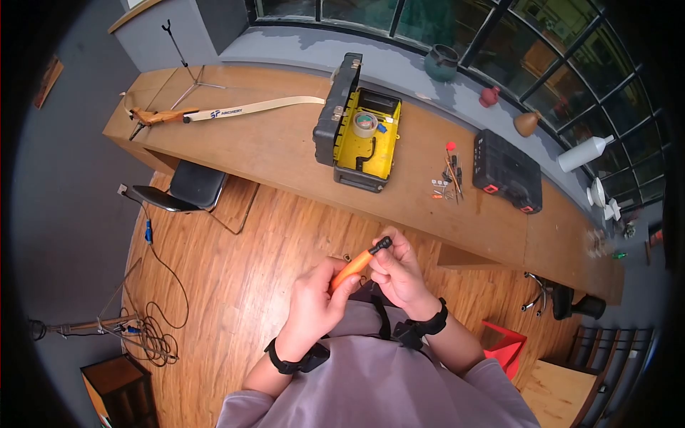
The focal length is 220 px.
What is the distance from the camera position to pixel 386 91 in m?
0.805

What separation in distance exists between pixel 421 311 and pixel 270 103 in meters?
0.856

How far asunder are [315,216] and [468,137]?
110.0 centimetres

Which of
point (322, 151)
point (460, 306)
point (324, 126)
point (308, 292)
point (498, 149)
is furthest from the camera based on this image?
point (460, 306)

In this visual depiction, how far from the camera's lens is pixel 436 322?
1.063ft

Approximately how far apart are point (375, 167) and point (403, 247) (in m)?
0.494

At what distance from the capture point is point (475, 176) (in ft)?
2.585

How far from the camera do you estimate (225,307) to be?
132.8cm

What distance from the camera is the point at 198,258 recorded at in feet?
4.540

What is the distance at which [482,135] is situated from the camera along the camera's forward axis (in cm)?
77.0

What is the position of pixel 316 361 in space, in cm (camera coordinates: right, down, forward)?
(-5.0, 24.2, 31.7)

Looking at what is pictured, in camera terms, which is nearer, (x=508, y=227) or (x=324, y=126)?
(x=324, y=126)

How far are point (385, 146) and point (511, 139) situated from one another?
658 millimetres

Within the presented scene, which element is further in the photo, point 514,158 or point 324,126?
point 514,158

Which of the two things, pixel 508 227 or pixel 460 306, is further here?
pixel 460 306

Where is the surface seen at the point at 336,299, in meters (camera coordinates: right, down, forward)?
(-0.012, 0.113, 0.296)

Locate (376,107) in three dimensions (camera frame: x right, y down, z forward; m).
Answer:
(0.130, -0.463, 0.813)

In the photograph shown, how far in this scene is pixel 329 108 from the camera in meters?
0.492

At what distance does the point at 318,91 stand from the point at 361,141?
1.029 ft

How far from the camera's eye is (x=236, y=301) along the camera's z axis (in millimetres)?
1360

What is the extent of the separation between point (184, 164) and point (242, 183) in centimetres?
48.9

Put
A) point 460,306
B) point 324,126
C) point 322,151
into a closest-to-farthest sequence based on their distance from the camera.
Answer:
1. point 324,126
2. point 322,151
3. point 460,306

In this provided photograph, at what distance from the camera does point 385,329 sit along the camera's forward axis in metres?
0.388
